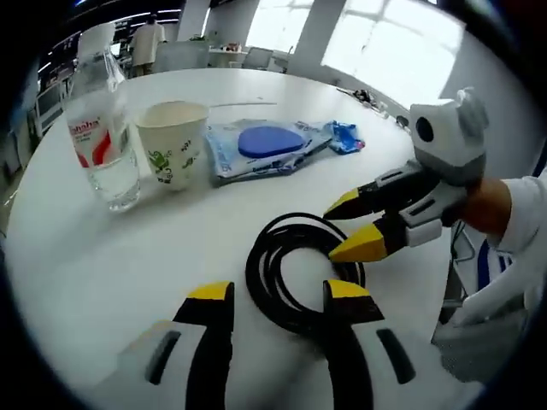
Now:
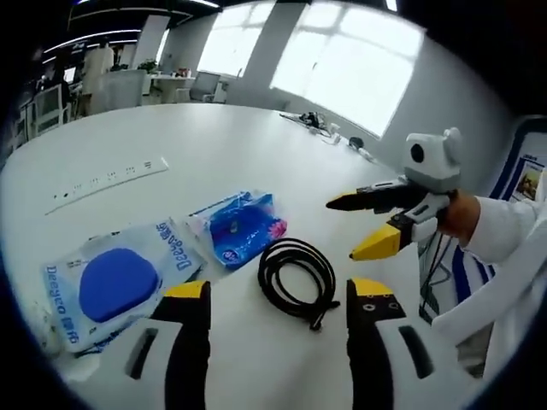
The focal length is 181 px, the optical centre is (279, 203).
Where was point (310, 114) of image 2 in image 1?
[362, 91]
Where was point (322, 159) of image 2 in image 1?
[377, 124]
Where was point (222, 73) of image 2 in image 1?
[273, 49]
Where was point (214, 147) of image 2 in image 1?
[302, 99]
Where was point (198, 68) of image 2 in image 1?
[247, 44]
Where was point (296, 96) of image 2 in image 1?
[346, 74]
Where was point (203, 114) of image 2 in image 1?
[279, 79]
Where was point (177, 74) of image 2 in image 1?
[227, 49]
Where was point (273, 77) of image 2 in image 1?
[324, 56]
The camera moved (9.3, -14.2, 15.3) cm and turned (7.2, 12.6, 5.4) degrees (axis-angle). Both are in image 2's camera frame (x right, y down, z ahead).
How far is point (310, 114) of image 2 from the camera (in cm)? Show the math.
Same point in image 1: (362, 91)
Lens distortion: too large to triangulate
Depth: about 134.2 cm
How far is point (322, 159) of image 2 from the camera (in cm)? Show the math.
Same point in image 1: (377, 124)
Lens distortion: too large to triangulate
Depth: about 68.8 cm
